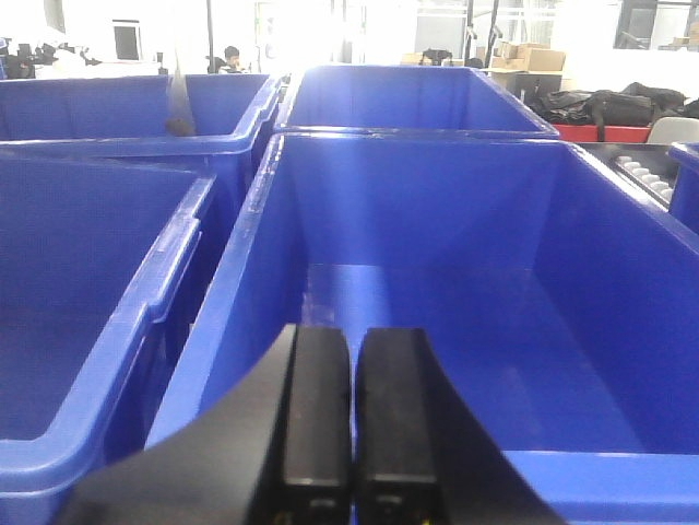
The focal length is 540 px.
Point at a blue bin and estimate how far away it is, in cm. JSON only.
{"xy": [343, 98], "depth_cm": 103.8}
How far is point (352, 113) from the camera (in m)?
1.046
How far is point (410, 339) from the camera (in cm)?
10.9
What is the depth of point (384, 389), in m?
0.091
